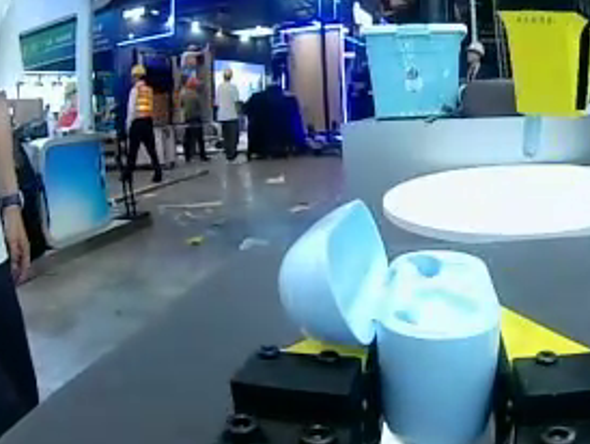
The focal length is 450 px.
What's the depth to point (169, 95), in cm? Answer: roughly 592.5 centimeters
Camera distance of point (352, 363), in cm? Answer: roughly 9.1 centimeters
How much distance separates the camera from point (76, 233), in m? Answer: roughly 2.985 meters
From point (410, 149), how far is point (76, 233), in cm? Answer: roughly 255.8 centimeters
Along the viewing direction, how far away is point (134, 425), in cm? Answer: roughly 31.3 centimeters
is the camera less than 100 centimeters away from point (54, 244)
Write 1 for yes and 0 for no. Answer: 0
